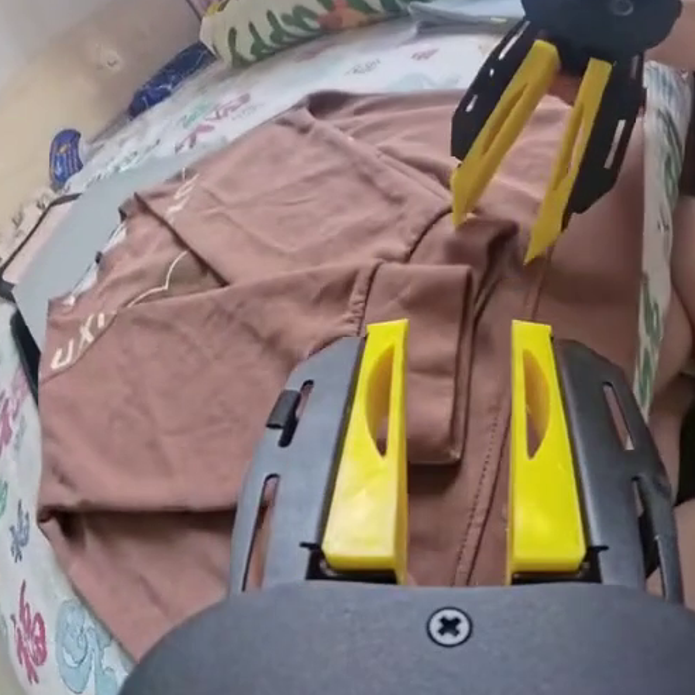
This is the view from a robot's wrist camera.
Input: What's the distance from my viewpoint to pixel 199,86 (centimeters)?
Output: 144.2 centimeters
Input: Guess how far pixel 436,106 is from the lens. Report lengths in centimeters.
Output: 42.6 centimeters
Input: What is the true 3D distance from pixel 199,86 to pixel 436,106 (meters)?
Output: 1.492 meters
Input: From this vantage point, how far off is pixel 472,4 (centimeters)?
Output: 59.2 centimeters
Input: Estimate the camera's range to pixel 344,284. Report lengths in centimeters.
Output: 30.8 centimeters
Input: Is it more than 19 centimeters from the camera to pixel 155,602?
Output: yes
